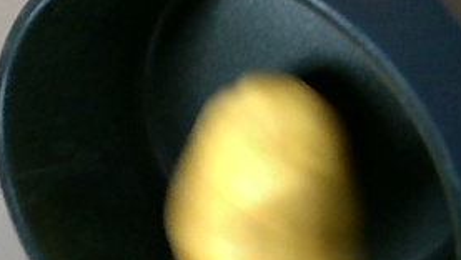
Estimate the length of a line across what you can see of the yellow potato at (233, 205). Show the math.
Actual span ≈ 7.0 cm
Edges: (167, 205), (356, 205)
Span in pixels = 356 - 167 = 189 px
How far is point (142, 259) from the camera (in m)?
0.27
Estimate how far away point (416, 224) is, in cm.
24.2
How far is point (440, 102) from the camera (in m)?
0.17
